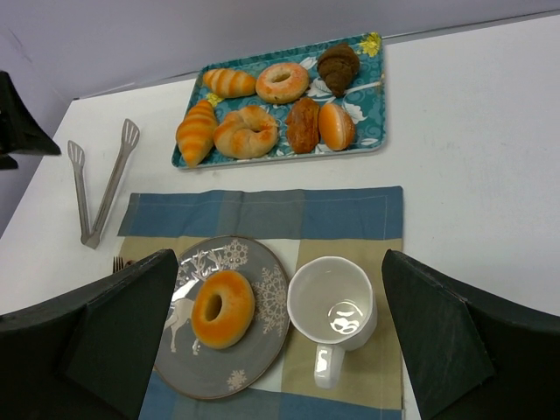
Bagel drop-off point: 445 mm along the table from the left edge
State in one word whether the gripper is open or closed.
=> Open
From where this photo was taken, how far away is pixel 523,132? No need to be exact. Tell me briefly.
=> The scene depth at pixel 523,132 is 46cm.
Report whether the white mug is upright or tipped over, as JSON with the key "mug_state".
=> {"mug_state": "upright"}
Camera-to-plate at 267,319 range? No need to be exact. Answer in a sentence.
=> In this image, the depth of the plate at 267,319 is roughly 44cm.
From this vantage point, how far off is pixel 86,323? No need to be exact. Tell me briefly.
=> The distance between the lens and pixel 86,323 is 8cm.
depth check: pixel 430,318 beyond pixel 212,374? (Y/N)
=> N.
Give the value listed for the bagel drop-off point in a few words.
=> 445 mm from the left edge
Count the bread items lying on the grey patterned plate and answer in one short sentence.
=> There is one bread item on the grey plate.
